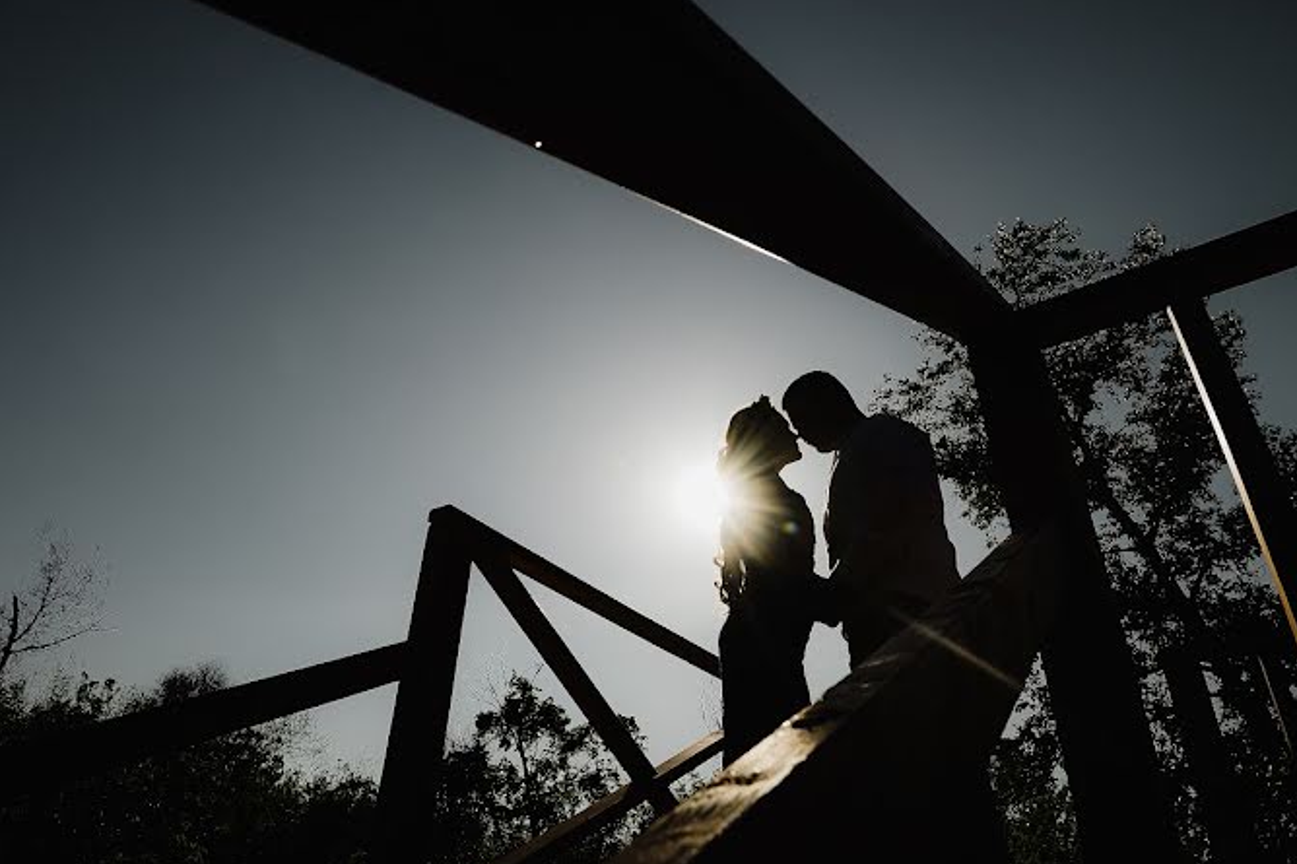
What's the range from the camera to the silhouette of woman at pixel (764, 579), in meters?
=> 2.69 meters
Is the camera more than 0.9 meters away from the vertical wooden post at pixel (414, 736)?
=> yes
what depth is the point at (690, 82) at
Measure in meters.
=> 1.10 meters
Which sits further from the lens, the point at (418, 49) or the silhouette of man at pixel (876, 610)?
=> the silhouette of man at pixel (876, 610)
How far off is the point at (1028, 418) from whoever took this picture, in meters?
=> 1.76 meters
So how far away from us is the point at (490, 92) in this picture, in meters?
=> 1.07 meters
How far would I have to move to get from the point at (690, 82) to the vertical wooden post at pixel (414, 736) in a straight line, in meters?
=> 1.70 meters
